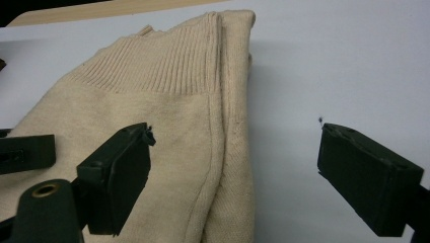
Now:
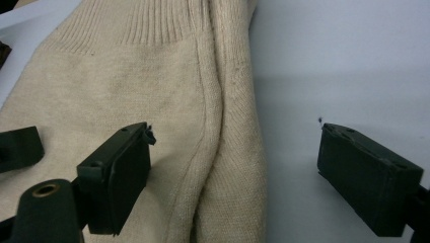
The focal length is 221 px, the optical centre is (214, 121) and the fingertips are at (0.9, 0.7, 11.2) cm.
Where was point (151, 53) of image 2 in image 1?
[171, 100]
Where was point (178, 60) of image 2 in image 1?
[192, 109]
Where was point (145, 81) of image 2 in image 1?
[163, 121]
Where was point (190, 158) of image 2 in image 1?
[200, 185]
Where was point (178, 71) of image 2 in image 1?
[192, 117]
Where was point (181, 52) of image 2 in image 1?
[195, 103]
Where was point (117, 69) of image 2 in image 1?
[140, 109]
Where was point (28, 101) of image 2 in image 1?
[48, 123]
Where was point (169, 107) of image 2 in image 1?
[180, 144]
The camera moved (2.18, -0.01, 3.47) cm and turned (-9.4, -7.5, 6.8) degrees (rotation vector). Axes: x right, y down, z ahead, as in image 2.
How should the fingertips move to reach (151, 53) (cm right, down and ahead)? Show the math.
Same point in image 1: (171, 100)
Lens distortion: small
With the camera's turn undone = (171, 100) rotated by (9.4, 7.5, -6.8) degrees = (195, 67)
Parallax in x = 195 − 151 = 44 px
Pixels from centre = 195 − 214 = -19 px
Depth = (focal length × move right − pixels from centre × move ahead) ÷ parallax = (221 × 2.18 − (-19) × 3.47) ÷ 44 = (481.78 − (-65.93)) ÷ 44 = 547.71 ÷ 44 = 12.4 cm
Right of the camera = (x − centre x) × depth ÷ focal length = (151 − 214) × 12.4 ÷ 221 = -3.5 cm
Down from the camera = (y − centre y) × depth ÷ focal length = (53 − 121) × 12.4 ÷ 221 = -3.8 cm
Offset = (right, down, depth) − fingertips = (-3.5, -3.8, 12.4) − (0.9, 0.7, 11.2) = (-4.4, -4.5, 1.2) cm
Would closing now pinch that exact spot? no
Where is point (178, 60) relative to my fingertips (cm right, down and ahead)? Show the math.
Same point in image 1: (192, 109)
Lens distortion: small
With the camera's turn undone = (192, 109) rotated by (9.4, 7.5, -6.8) degrees = (217, 73)
Parallax in x = 217 − 178 = 39 px
Pixels from centre = 217 − 214 = 3 px
Depth = (focal length × move right − pixels from centre × move ahead) ÷ parallax = (221 × 2.18 − 3 × 3.47) ÷ 39 = (481.78 − 10.41) ÷ 39 = 471.37 ÷ 39 = 12.1 cm
Right of the camera = (x − centre x) × depth ÷ focal length = (178 − 214) × 12.1 ÷ 221 = -2.0 cm
Down from the camera = (y − centre y) × depth ÷ focal length = (60 − 121) × 12.1 ÷ 221 = -3.3 cm
Offset = (right, down, depth) − fingertips = (-2.0, -3.3, 12.1) − (0.9, 0.7, 11.2) = (-2.9, -4.0, 0.9) cm
Would closing now pinch that exact spot? no
